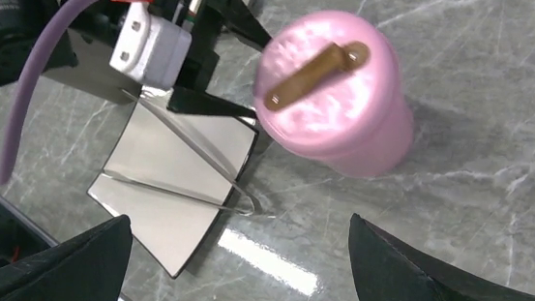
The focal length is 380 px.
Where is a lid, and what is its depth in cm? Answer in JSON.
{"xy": [337, 114], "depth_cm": 25.0}
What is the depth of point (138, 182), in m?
0.541
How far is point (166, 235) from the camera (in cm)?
50.4
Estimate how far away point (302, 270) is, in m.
0.429
